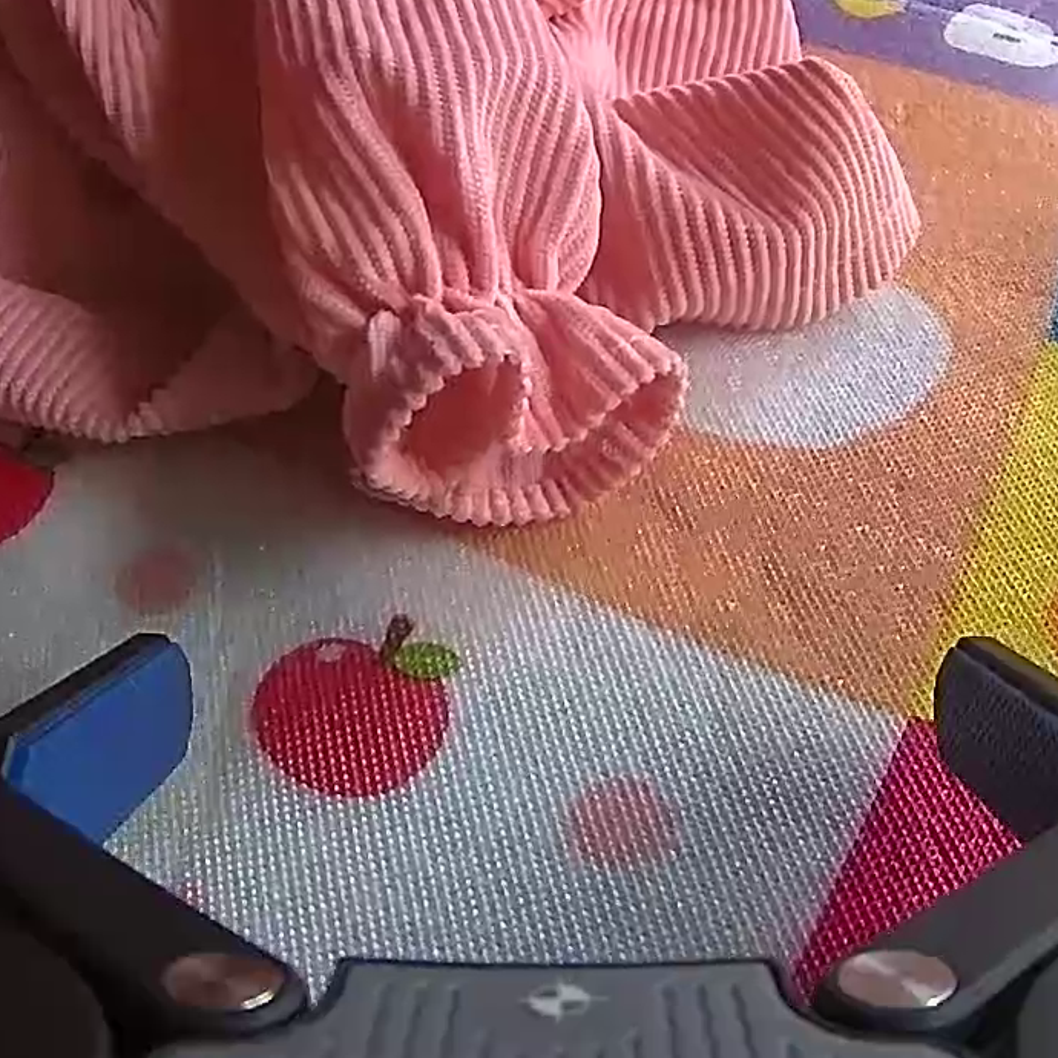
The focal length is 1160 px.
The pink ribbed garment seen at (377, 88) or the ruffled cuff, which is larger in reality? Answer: pink ribbed garment
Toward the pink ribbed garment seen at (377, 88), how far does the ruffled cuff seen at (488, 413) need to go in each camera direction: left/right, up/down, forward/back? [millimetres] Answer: 19 to the left; 52 up; 10 forward
